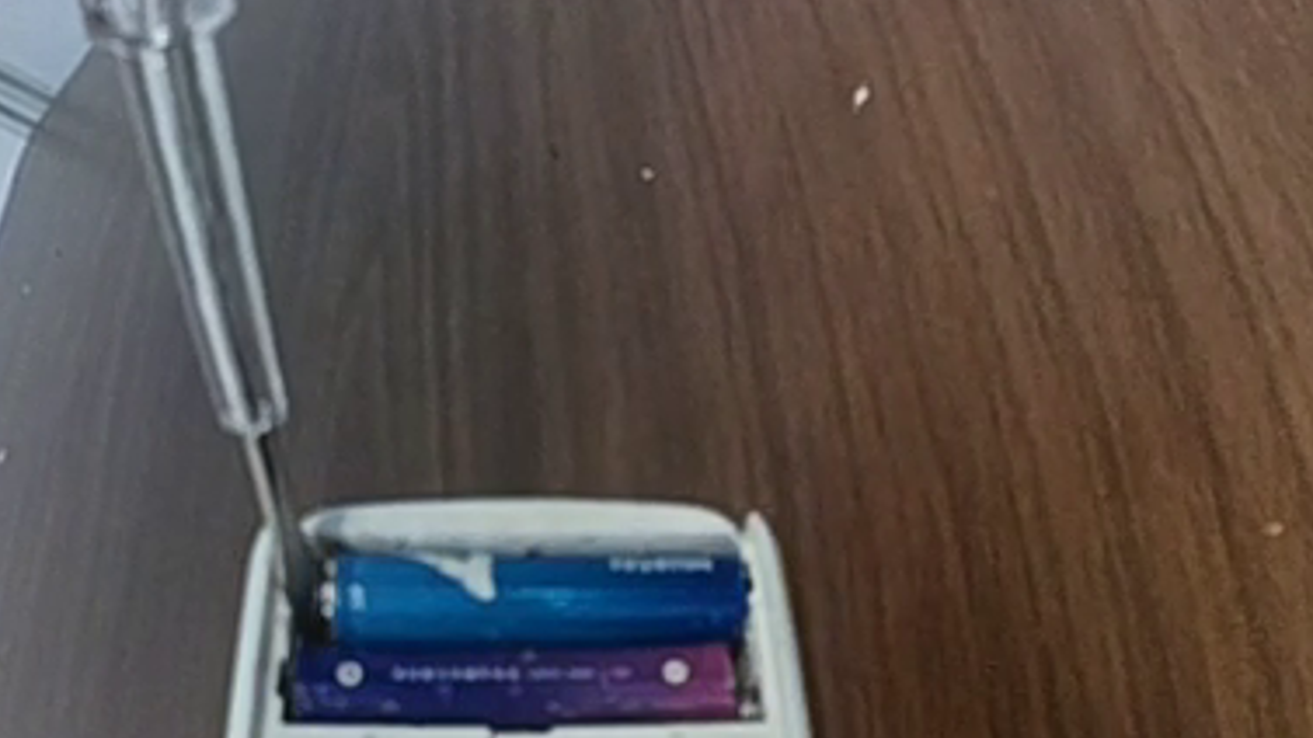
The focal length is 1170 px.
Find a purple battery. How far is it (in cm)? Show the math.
Position in the image: (339, 684)
Endpoints: (294, 687), (736, 687)
Size in the image = 736 - 294 = 442 px
True size ≈ 4.1 cm
Distance = focal length * true size / size in the image = 1170 * 4.1 / 442 = 10.9 cm
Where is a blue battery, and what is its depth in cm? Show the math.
Position in the image: (395, 600)
Endpoints: (322, 602), (746, 598)
Size in the image = sqrt((746 - 322)^2 + (602 - 598)^2) = 424 px
True size ≈ 4.1 cm
Distance = focal length * true size / size in the image = 1170 * 4.1 / 424 = 11.3 cm
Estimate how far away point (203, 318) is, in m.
0.100
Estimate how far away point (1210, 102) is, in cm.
11.5
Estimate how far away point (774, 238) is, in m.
0.163
